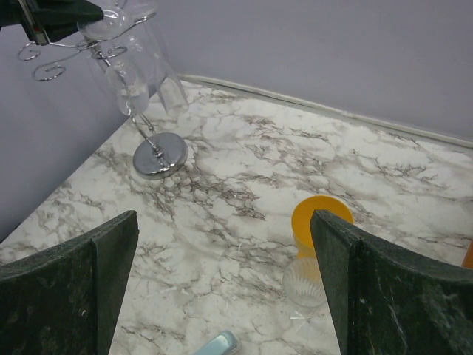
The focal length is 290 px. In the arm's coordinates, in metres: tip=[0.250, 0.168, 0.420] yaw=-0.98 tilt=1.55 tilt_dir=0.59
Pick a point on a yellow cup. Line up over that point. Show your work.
Yellow cup: at (303, 214)
Spot straight below the gripper: (280, 344)
Error right in the image ≈ 0.059 m
Error up in the image ≈ 0.136 m
Image right, in the arm's axes = (cos(yaw), sin(yaw)) = (cos(-0.98), sin(-0.98)) = (0.557, -0.830)
Image up, in the arm's axes = (-sin(yaw), cos(yaw)) = (0.830, 0.557)
Move = error right * image right + error up * image up = 0.059 * (0.557, -0.830) + 0.136 * (0.830, 0.557) = (0.146, 0.027) m
Target = tip + move = (0.250, 0.168) + (0.146, 0.027) = (0.396, 0.195) m
Distance to move = sqrt(0.146^2 + 0.027^2) = 0.148 m
Lined up before the move (within 0.02 m)? 0.148 >= 0.02, so no
